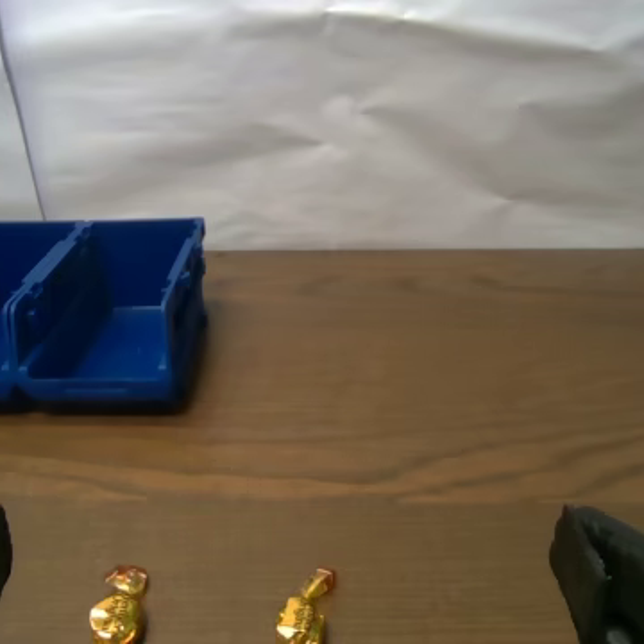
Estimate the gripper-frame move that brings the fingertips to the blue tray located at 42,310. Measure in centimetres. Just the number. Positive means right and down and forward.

-16.1, 9.3, 25.6

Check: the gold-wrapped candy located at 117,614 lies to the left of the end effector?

yes

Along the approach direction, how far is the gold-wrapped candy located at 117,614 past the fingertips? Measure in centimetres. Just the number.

9.4

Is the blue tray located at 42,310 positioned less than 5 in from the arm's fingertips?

no

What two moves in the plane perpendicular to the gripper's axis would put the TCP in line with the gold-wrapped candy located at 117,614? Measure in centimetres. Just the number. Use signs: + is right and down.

-7.8, 16.2

